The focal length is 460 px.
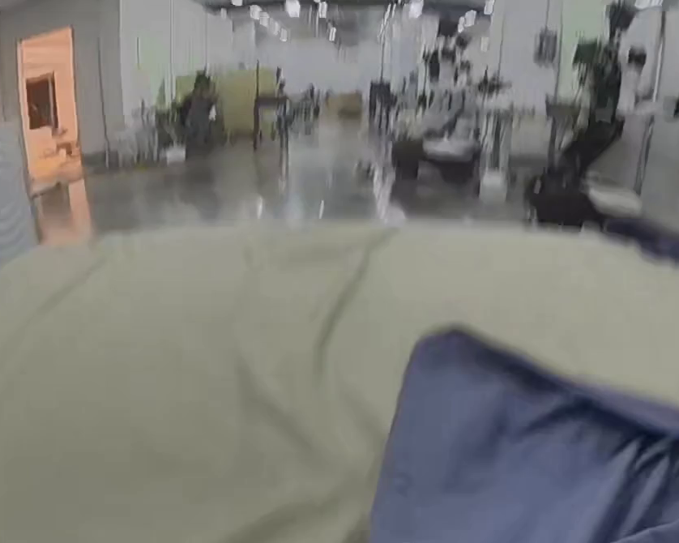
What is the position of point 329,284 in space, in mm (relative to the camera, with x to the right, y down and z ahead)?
(-15, 18, 696)

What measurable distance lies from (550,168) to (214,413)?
9.163ft

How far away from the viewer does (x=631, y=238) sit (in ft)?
3.338

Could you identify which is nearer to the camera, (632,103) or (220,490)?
(220,490)

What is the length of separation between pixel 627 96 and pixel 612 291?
85.29 inches

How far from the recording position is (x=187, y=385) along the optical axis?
0.448 metres

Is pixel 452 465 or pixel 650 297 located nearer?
pixel 452 465

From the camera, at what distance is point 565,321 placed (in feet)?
1.909

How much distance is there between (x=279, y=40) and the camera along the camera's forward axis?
6.872m

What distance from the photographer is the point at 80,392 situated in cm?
43.9

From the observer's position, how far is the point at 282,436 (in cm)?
37.0

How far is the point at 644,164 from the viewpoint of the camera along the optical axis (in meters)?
3.171

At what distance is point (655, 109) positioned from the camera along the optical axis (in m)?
2.168

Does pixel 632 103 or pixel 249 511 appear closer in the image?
pixel 249 511

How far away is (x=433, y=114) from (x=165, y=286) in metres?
3.914

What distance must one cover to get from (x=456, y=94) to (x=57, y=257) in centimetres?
385.1

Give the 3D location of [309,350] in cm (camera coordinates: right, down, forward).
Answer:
(-3.4, 8.7, 50.8)

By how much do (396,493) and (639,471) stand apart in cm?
20.1

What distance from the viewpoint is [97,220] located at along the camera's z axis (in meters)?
3.491

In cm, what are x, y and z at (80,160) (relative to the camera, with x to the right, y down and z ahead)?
(-403.4, -190.3, 653.6)

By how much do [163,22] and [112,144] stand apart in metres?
2.022

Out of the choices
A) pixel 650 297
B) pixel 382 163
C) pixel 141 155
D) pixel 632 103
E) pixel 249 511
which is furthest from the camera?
pixel 141 155

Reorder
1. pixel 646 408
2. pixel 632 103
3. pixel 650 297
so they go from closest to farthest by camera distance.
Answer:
pixel 646 408 < pixel 650 297 < pixel 632 103
